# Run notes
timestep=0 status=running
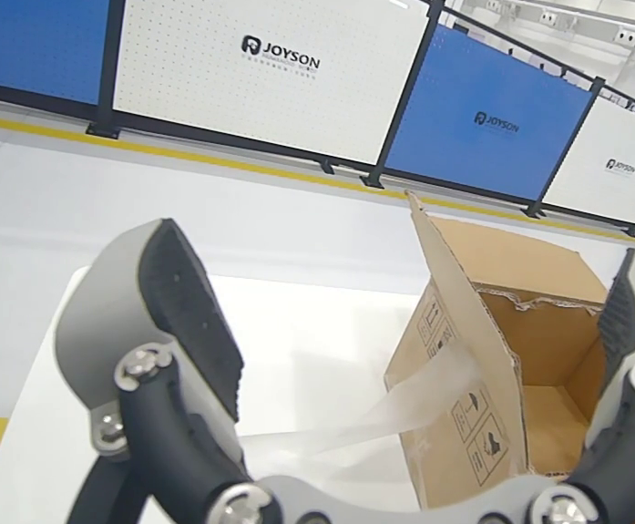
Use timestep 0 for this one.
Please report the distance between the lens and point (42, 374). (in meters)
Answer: Roughly 0.46 m from the viewpoint.
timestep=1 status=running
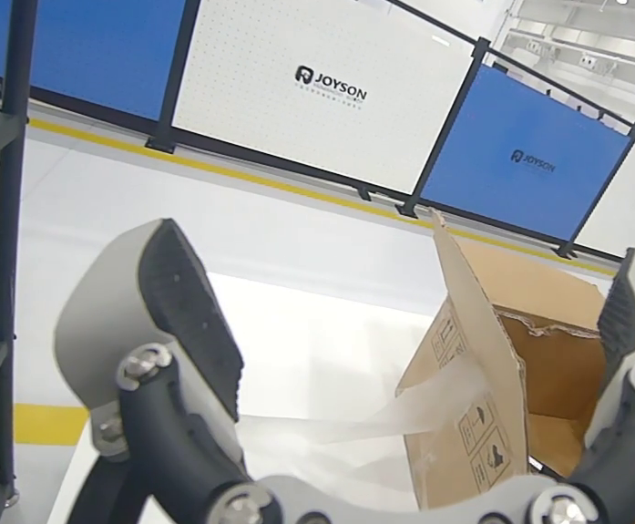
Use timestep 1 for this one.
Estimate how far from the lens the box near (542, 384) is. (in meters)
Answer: The box near (542, 384) sits about 0.57 m away.
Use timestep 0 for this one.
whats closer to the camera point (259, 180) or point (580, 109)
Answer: Point (259, 180) is closest.
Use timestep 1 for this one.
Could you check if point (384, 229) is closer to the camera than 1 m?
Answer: no
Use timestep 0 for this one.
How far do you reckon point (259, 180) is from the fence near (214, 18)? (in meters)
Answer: About 0.82 m, straight-line.
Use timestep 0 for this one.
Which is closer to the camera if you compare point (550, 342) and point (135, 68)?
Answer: Looks like point (550, 342).
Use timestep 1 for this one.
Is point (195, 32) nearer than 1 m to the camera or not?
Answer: no
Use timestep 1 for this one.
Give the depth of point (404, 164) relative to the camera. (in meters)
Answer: The camera is 2.72 m from point (404, 164).
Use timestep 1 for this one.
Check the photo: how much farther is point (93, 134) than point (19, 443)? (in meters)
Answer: By about 1.29 m.
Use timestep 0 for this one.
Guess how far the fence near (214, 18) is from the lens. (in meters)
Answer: I'd estimate 2.13 m.
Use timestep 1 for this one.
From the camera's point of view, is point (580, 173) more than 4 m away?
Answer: no
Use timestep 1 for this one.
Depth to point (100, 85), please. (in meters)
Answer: Maybe 2.29 m.
